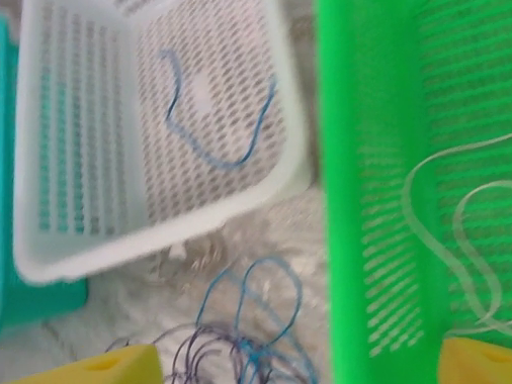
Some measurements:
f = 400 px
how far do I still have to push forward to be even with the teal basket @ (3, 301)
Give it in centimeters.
18.0 centimeters

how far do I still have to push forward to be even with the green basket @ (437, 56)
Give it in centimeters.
24.5 centimeters

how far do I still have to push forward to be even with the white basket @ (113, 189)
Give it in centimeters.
29.2 centimeters

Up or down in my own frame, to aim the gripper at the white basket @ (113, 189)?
Down

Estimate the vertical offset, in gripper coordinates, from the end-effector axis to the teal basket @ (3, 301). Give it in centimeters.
Down: 12.5 centimeters

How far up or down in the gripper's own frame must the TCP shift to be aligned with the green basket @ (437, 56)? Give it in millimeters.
Up: 51 millimeters

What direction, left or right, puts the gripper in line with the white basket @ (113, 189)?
Left

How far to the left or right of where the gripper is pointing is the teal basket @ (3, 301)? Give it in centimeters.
Left: 23.1 centimeters

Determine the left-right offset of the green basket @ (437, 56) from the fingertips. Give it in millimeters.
Right: 106 millimeters

